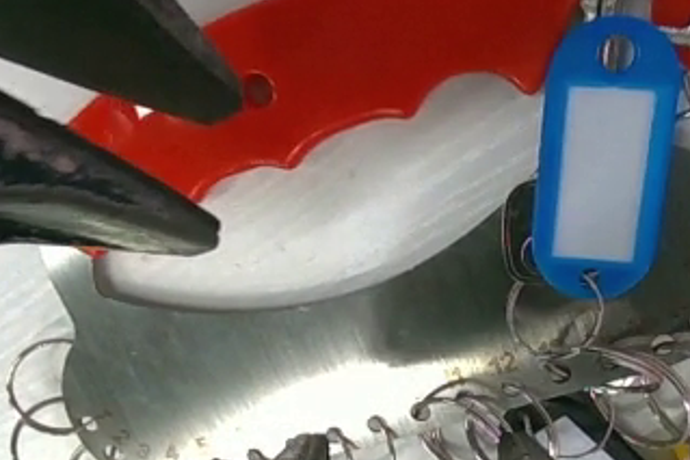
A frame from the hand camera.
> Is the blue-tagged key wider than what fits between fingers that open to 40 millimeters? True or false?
False.
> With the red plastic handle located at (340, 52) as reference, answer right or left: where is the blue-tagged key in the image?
right
